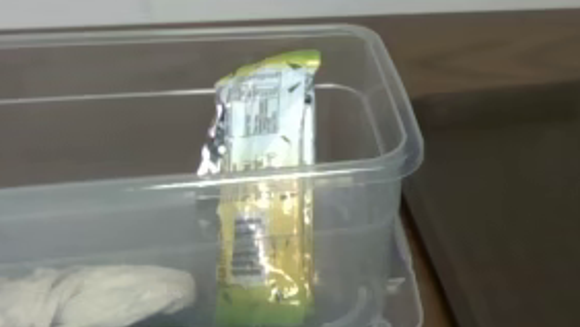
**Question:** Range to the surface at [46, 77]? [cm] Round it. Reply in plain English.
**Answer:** The depth is 35 centimeters.

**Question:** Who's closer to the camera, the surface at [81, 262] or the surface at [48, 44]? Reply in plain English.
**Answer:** The surface at [81, 262] is closer.

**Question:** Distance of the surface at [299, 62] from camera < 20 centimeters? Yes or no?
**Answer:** no

